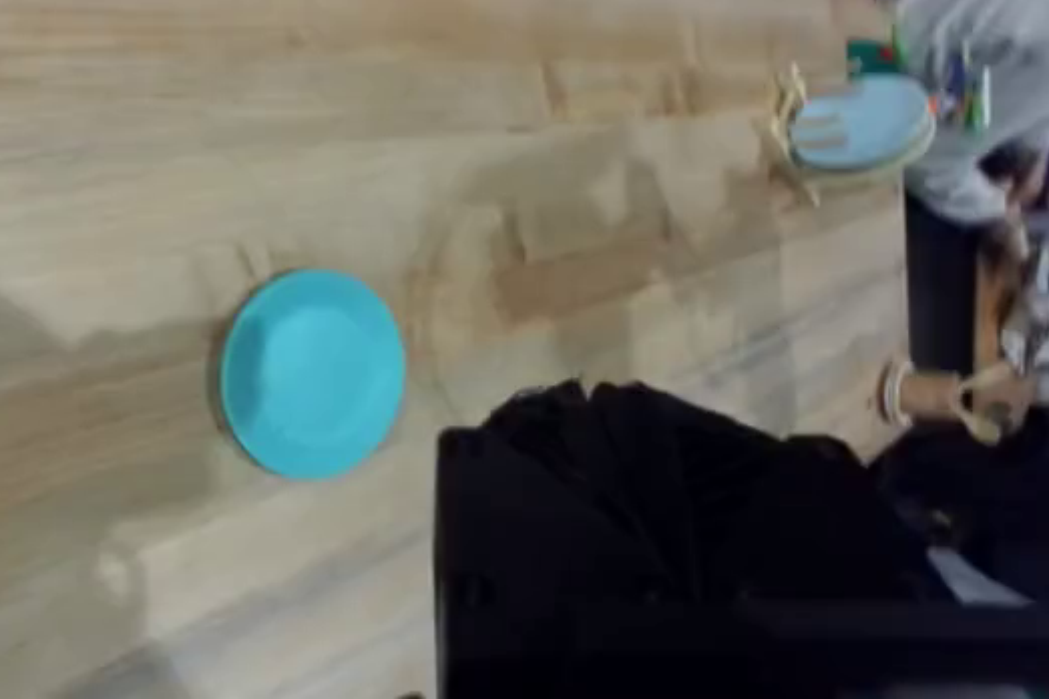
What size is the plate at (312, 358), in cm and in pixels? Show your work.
Real span ~ 11.4 cm
Opposite edges: (306, 479), (320, 270)
Apparent span = sqrt((320 - 306)**2 + (479 - 270)**2) = 209 px
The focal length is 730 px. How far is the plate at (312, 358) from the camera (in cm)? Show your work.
Distance from the camera = focal length * real span / apparent span = 730 * 11.4 / 209 = 39.8 cm
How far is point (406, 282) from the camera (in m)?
0.45
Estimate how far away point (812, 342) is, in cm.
81.5
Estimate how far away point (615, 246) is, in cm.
57.9
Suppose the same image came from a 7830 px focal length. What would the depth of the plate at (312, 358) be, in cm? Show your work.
Distance from the camera = focal length * real span / apparent span = 7830 * 11.4 / 209 = 427.1 cm
